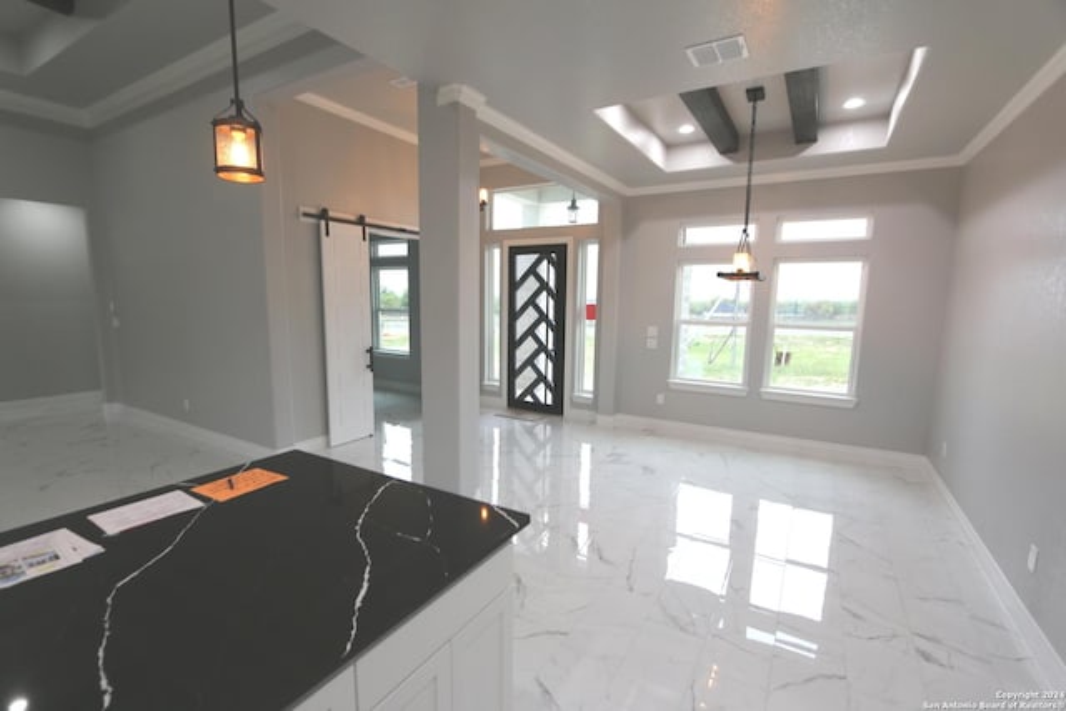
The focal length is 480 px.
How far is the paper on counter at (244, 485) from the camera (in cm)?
170.8
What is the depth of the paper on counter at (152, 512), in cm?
147.4
